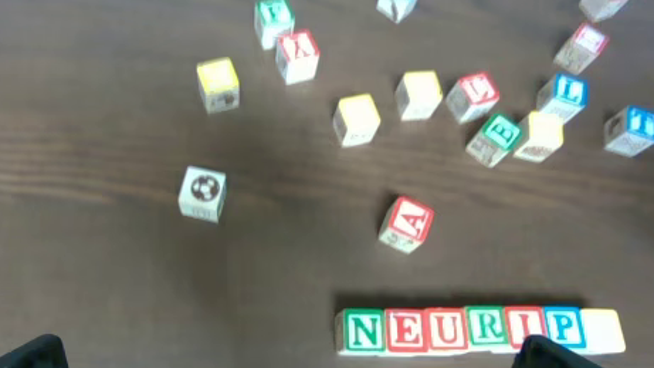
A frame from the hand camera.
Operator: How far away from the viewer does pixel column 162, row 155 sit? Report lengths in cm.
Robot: 38.1 centimetres
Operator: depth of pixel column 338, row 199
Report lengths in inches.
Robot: 15.5 inches
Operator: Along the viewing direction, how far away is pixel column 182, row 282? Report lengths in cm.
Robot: 34.1 centimetres
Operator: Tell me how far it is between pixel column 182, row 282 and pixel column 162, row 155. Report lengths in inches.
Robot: 4.3 inches
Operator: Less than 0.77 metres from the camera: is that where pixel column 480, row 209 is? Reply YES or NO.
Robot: YES
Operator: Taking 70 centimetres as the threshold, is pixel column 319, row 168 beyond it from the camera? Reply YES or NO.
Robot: NO
